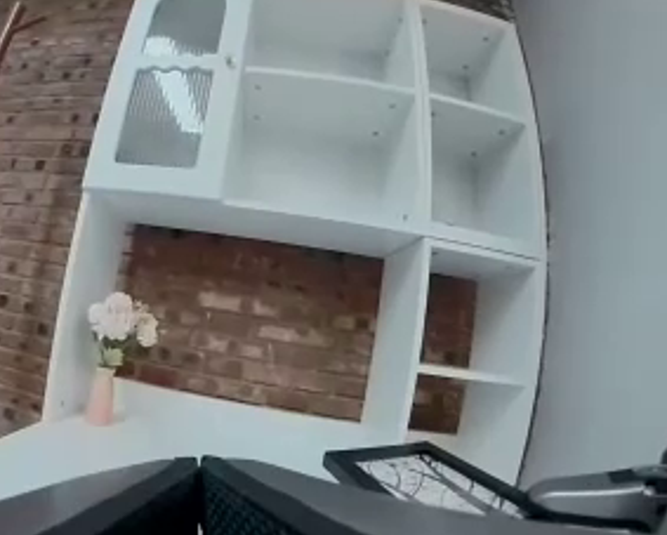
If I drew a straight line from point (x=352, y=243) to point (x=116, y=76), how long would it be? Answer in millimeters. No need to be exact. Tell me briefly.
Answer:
I'd say 646 millimetres.
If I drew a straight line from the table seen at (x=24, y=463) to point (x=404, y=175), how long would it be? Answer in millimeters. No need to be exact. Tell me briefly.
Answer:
I'd say 908 millimetres.
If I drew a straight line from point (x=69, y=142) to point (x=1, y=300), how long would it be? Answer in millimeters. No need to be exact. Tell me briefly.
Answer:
I'd say 561 millimetres.
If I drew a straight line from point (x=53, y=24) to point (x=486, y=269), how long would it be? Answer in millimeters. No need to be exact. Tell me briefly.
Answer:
I'd say 1600 millimetres.
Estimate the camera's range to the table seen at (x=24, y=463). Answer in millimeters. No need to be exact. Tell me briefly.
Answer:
362 millimetres, roughly.
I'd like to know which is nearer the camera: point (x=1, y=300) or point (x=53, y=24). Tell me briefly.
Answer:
Point (x=1, y=300).
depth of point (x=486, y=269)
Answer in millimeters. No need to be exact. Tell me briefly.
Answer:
845 millimetres, roughly.
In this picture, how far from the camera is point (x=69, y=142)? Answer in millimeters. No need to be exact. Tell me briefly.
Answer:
Point (x=69, y=142) sits about 876 millimetres away.
